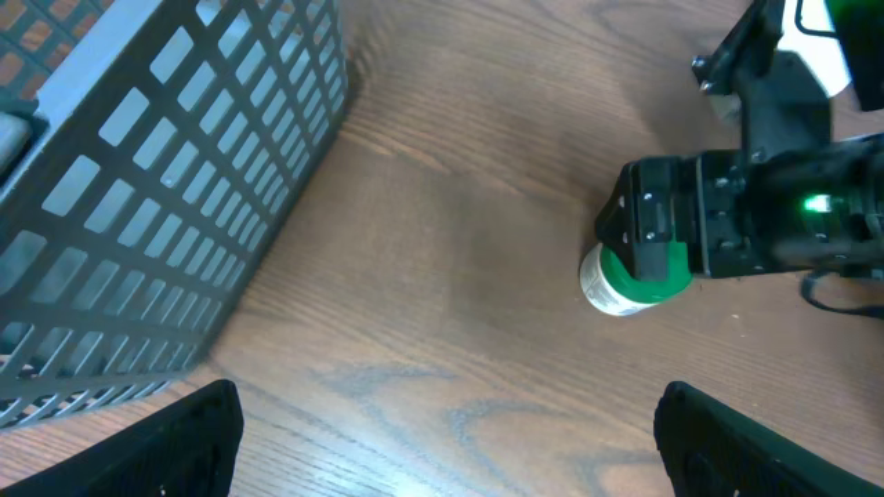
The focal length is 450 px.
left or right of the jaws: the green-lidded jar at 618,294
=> right
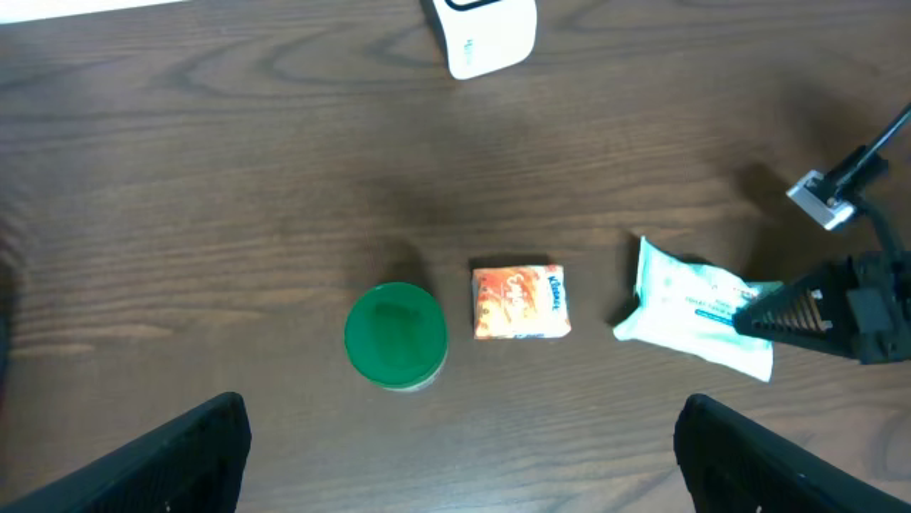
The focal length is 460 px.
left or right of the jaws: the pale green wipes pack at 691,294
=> right
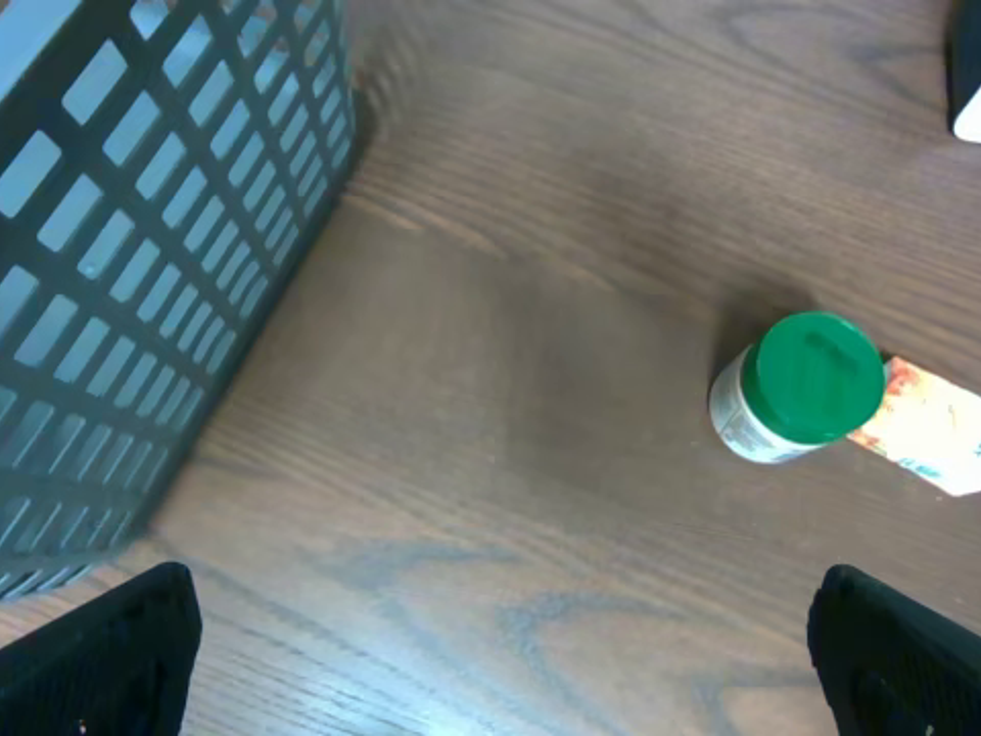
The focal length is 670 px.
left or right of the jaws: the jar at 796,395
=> right
